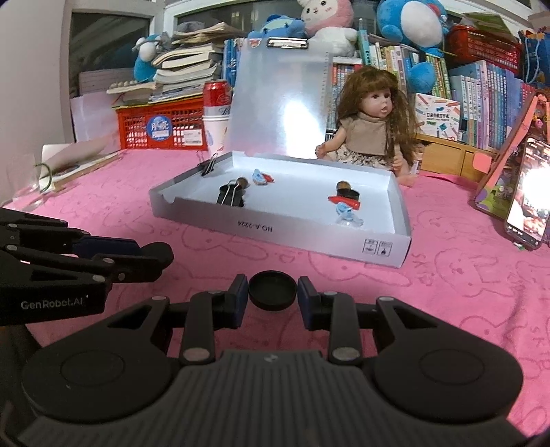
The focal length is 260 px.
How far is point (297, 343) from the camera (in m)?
0.160
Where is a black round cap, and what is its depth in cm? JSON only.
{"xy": [273, 290], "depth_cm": 16.2}
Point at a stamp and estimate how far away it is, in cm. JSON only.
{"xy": [345, 192], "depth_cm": 36.4}
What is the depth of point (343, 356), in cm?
5.6
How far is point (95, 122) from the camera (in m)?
0.625
